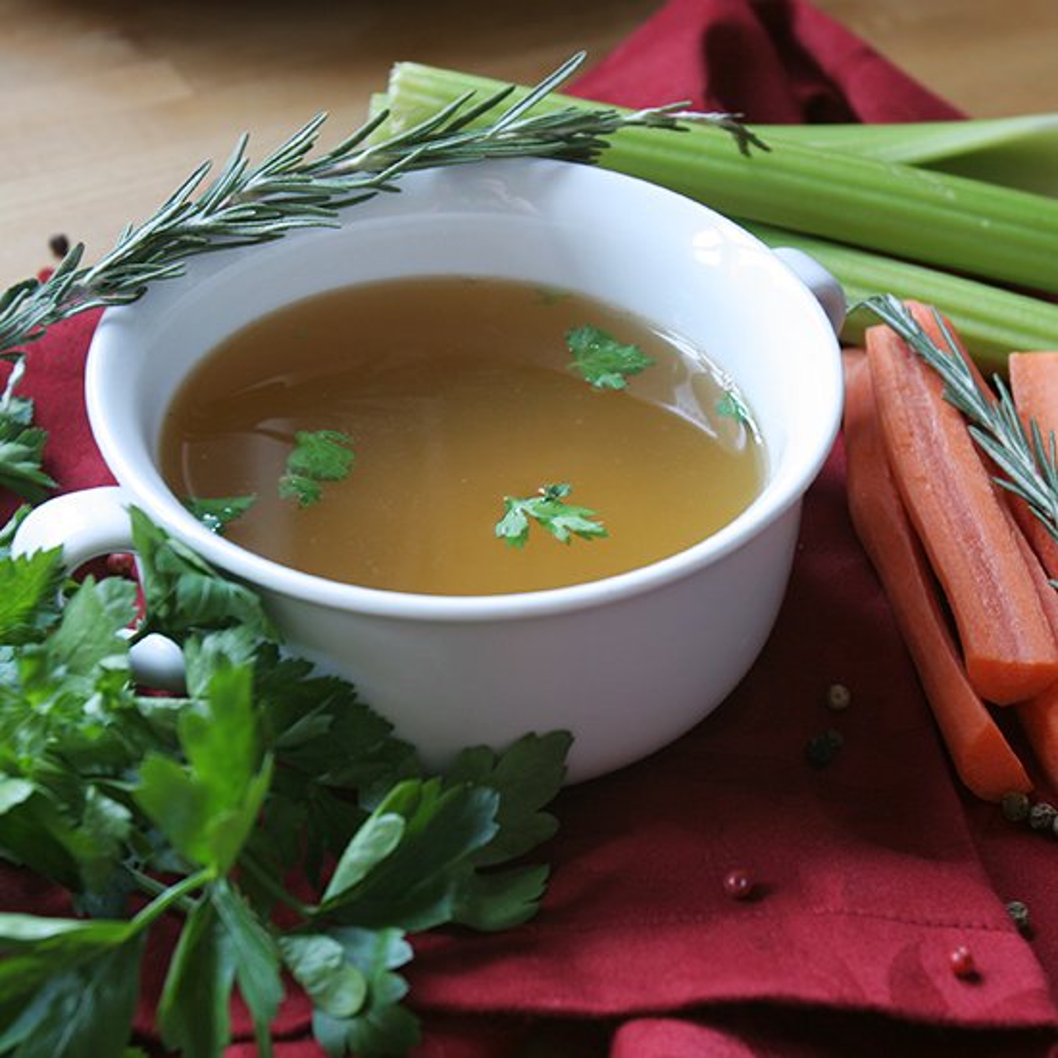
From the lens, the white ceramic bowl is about 40.5 cm away.
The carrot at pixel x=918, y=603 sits 47.2 cm from the camera.
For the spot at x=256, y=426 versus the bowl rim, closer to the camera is the bowl rim.
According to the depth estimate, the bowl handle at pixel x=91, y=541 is 41.8 cm from the camera.
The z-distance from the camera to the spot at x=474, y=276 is 50.5 cm.
